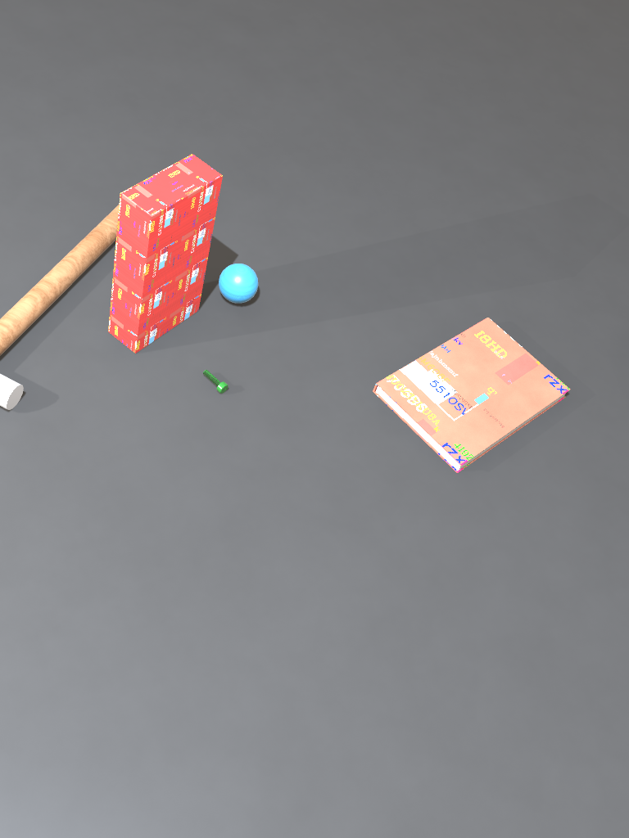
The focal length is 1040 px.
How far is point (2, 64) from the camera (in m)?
1.307
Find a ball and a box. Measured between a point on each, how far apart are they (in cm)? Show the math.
Ball: at (238, 283), depth ~ 110.3 cm
Box: at (162, 250), depth ~ 97.2 cm
Difference in the image plane ~ 6.3 cm
Depth difference = 110.3 - 97.2 = 13.1 cm
Distance = sqrt(difference in the image plane**2 + depth difference**2) = sqrt(6.3**2 + 13.1**2) = 14.5 cm
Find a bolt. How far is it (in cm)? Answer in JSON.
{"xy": [219, 385], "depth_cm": 104.4}
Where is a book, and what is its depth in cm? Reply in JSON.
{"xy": [471, 393], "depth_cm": 110.6}
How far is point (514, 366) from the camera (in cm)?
114.6
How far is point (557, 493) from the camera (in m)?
1.064
